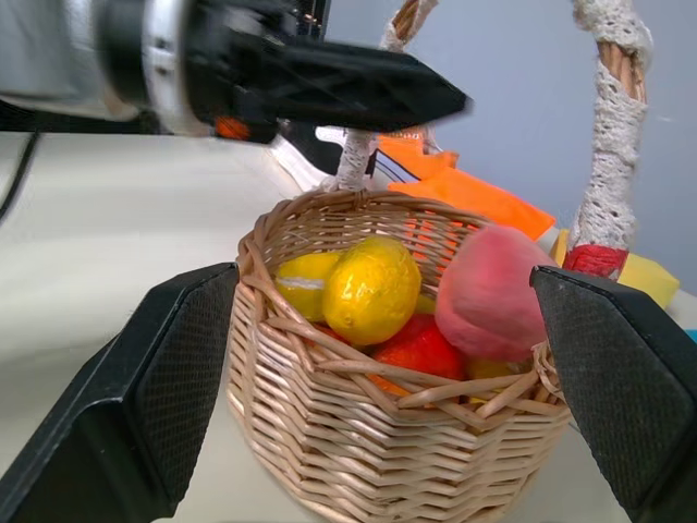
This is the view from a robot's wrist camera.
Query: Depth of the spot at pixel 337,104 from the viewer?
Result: Looks like 14.5cm.
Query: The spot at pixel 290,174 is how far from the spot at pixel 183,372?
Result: Around 52.4cm.
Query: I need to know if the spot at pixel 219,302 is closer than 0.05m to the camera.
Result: nope
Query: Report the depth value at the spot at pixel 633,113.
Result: It's about 14.6cm away.
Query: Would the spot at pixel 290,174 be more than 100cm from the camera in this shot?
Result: nope
